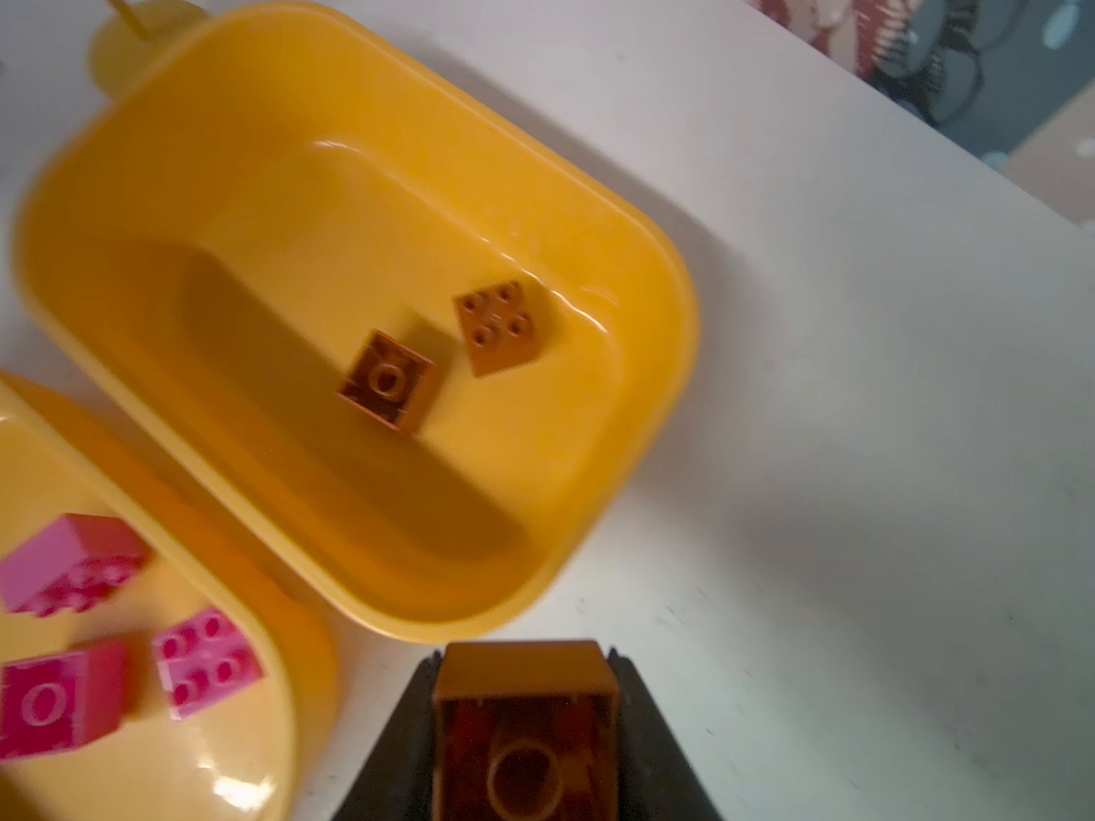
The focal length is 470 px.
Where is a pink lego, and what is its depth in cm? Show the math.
Pixel: (87, 552)
Edge pixels: (42, 530), (94, 604)
Apparent span = √((94 − 42)² + (604 − 530)²) = 90 px
Actual span ≈ 3.5 cm
Depth = focal length × actual span ÷ apparent span = 470 × 3.5 ÷ 90 = 18.3 cm
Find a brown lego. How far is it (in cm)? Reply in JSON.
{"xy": [525, 697], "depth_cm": 8.1}
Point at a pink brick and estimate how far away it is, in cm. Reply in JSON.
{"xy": [59, 694], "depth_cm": 17.5}
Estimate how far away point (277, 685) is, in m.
0.14
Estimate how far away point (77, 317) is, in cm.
18.0
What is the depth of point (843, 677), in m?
0.20
